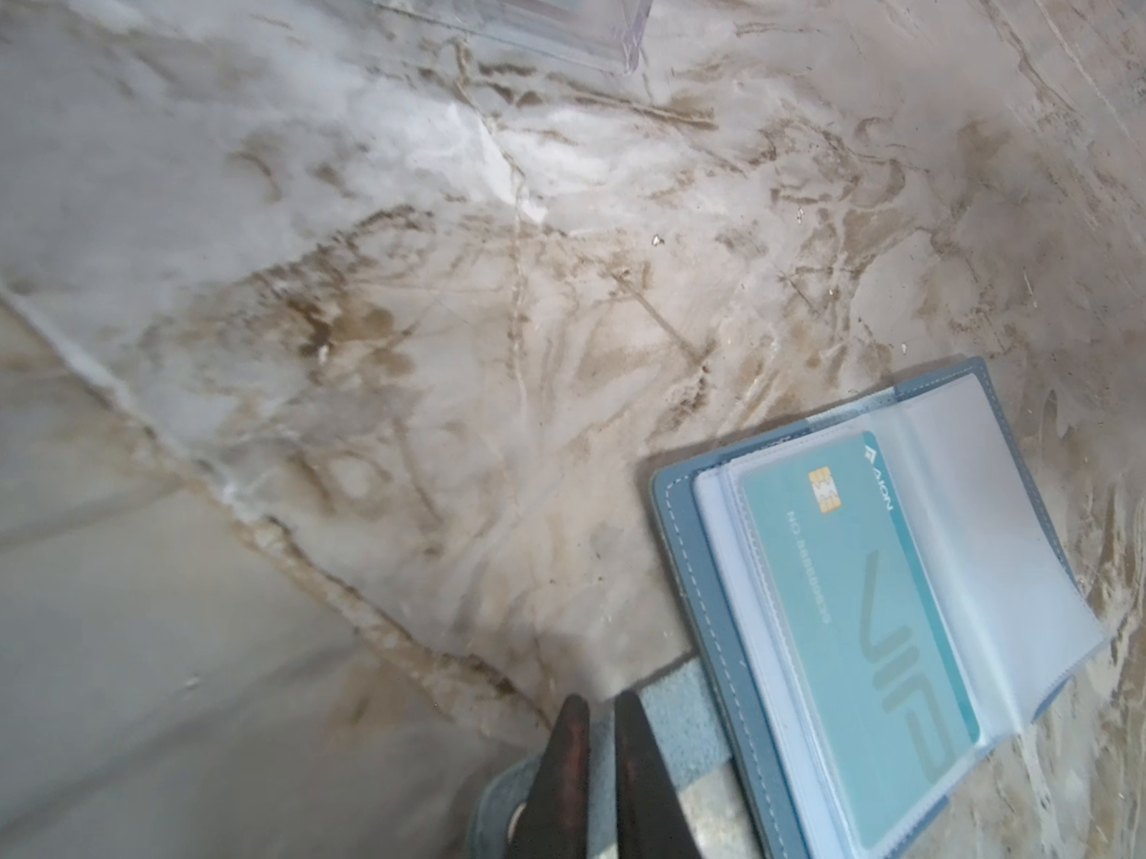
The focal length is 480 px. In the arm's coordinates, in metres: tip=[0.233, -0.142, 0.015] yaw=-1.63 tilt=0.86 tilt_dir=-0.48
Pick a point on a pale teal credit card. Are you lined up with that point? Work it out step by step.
Pale teal credit card: at (869, 639)
Going straight down, the gripper lands at: (587, 713)
Offset right in the picture ≈ 0.075 m
Offset up in the picture ≈ 0.011 m
Picture right, in the arm's axes = (cos(yaw), sin(yaw)) = (cos(-1.63), sin(-1.63)) = (-0.059, -0.998)
Picture up, in the arm's axes = (-sin(yaw), cos(yaw)) = (0.998, -0.059)
Move = offset right · picture right + offset up · picture up = 0.075 · (-0.059, -0.998) + 0.011 · (0.998, -0.059) = (0.007, -0.075) m
New position = tip + move = (0.233, -0.142) + (0.007, -0.075) = (0.240, -0.217) m
Distance to move = √(0.007² + (-0.075)²) = 0.075 m
Lined up (within 0.02 m)? 0.075 ≥ 0.02, so no
